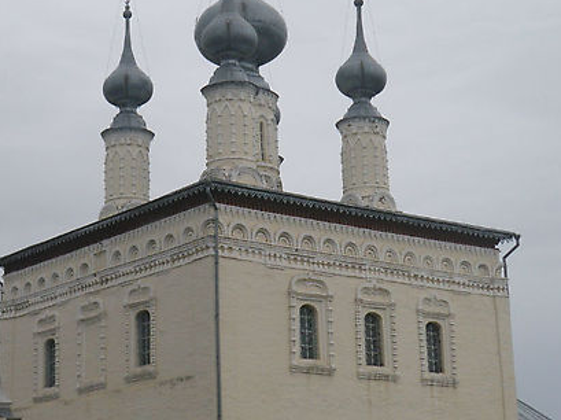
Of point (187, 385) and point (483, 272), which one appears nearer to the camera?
point (187, 385)

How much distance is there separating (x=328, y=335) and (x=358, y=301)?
145 centimetres

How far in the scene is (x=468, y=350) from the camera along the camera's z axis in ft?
116

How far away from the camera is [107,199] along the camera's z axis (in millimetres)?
38419

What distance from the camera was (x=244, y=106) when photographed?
3401cm

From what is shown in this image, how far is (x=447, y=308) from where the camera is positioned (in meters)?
35.2

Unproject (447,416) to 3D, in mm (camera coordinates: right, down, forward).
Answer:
(4443, 5506, 34336)

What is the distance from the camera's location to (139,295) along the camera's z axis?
107ft

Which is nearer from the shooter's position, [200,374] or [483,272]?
[200,374]

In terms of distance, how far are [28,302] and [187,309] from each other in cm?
763

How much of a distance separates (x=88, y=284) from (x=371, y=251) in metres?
7.70

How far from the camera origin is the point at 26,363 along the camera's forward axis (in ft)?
119

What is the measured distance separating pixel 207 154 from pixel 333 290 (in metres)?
5.03

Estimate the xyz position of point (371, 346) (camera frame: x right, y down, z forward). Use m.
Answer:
(2.36, 3.57, 33.54)

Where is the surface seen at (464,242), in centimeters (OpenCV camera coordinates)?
(515, 91, 3632)

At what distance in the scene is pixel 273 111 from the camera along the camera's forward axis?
116ft

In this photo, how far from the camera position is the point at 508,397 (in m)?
36.0

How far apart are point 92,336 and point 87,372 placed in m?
0.97

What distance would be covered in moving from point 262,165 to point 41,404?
9272mm

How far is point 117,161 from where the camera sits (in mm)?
38726
